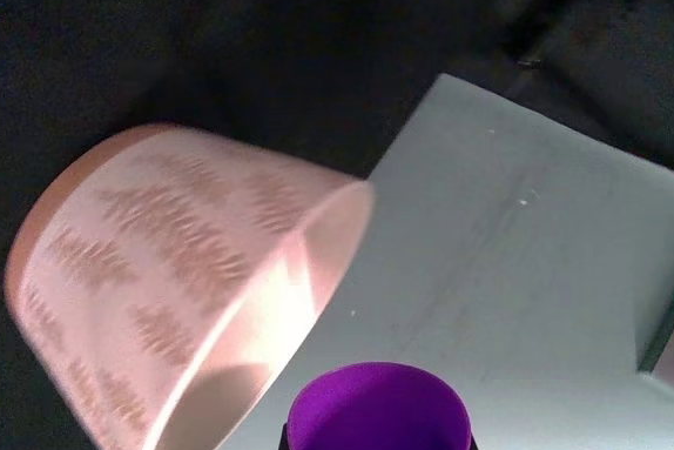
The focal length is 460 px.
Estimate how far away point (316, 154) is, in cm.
33.1
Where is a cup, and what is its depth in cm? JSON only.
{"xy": [175, 266], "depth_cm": 12.1}
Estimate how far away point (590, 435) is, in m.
0.72
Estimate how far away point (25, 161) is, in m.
0.13
